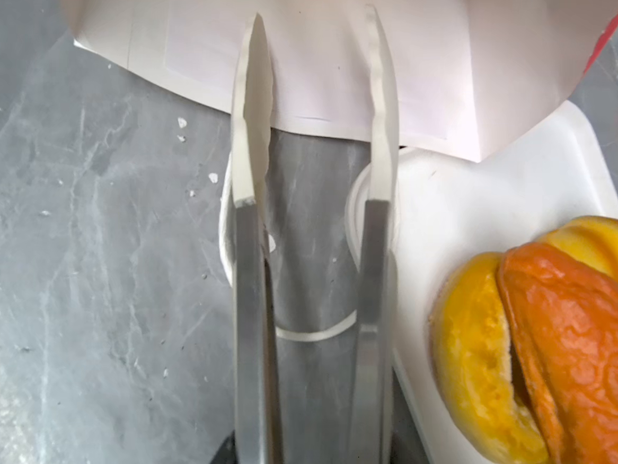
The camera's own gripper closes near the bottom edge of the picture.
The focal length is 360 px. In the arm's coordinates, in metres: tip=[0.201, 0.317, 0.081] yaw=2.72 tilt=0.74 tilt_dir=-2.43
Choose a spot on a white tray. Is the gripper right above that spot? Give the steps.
White tray: at (469, 209)
Going straight down, the gripper lands at: (307, 452)
Error right in the image ≈ 0.132 m
Error up in the image ≈ 0.094 m
Image right, in the arm's axes = (cos(yaw), sin(yaw)) = (cos(2.72), sin(2.72)) = (-0.912, 0.409)
Image up, in the arm's axes = (-sin(yaw), cos(yaw)) = (-0.409, -0.912)
Move = error right · image right + error up · image up = 0.132 · (-0.912, 0.409) + 0.094 · (-0.409, -0.912) = (-0.159, -0.032) m
Target = tip + move = (0.201, 0.317) + (-0.159, -0.032) = (0.042, 0.285) m
Length of the move = √((-0.159)² + (-0.032)²) = 0.162 m
Lined up (within 0.02 m)? 0.162 ≥ 0.02, so no
